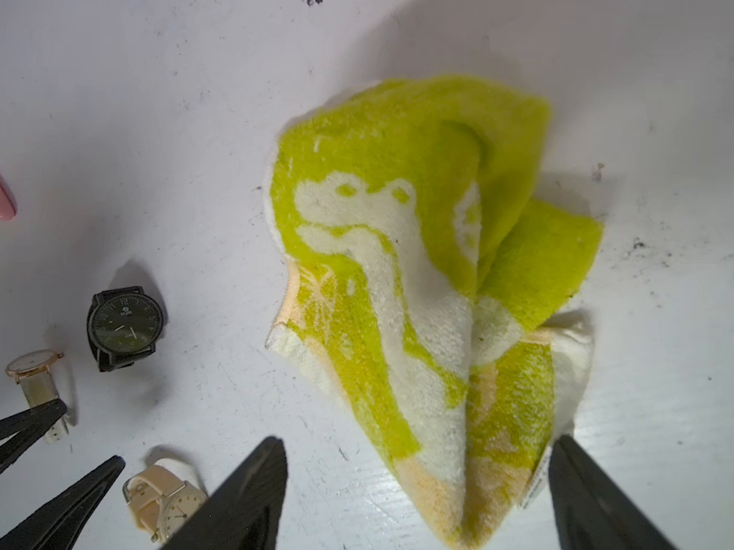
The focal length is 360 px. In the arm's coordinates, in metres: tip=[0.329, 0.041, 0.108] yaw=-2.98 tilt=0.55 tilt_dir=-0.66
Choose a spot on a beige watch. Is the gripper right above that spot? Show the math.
Beige watch: at (163, 500)
Going straight down, the gripper lands at: (457, 400)
Offset right in the picture ≈ -0.222 m
Offset up in the picture ≈ -0.125 m
Picture right, in the arm's axes = (cos(yaw), sin(yaw)) = (cos(-2.98), sin(-2.98)) = (-0.987, -0.161)
Picture up, in the arm's axes = (-sin(yaw), cos(yaw)) = (0.161, -0.987)
Move = offset right × picture right + offset up × picture up = -0.222 × (-0.987, -0.161) + (-0.125) × (0.161, -0.987) = (0.199, 0.159) m
Target = tip + move = (0.329, 0.041) + (0.199, 0.159) = (0.528, 0.200) m
Distance to move = √(0.199² + 0.159²) = 0.255 m
Lined up (within 0.02 m)? 0.255 ≥ 0.02, so no
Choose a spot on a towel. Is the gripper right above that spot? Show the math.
Towel: at (433, 262)
Going straight down, the gripper lands at: (457, 400)
Offset right in the picture ≈ -0.006 m
Offset up in the picture ≈ 0.045 m
Picture right, in the arm's axes = (cos(yaw), sin(yaw)) = (cos(-2.98), sin(-2.98)) = (-0.987, -0.161)
Picture up, in the arm's axes = (-sin(yaw), cos(yaw)) = (0.161, -0.987)
Move = offset right × picture right + offset up × picture up = -0.006 × (-0.987, -0.161) + 0.045 × (0.161, -0.987) = (0.013, -0.043) m
Target = tip + move = (0.329, 0.041) + (0.013, -0.043) = (0.342, -0.002) m
Distance to move = √(0.013² + (-0.043)²) = 0.045 m
Lined up (within 0.02 m)? 0.045 ≥ 0.02, so no
